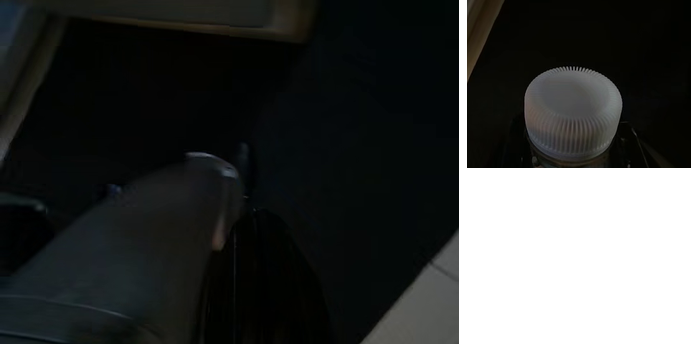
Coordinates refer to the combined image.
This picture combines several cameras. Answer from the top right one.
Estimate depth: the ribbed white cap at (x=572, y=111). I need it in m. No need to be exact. 0.07 meters
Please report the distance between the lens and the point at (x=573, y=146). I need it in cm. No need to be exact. 7 centimeters
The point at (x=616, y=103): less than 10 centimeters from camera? yes
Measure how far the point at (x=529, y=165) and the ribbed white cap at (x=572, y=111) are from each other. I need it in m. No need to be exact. 0.02 meters
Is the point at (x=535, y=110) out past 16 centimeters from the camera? no
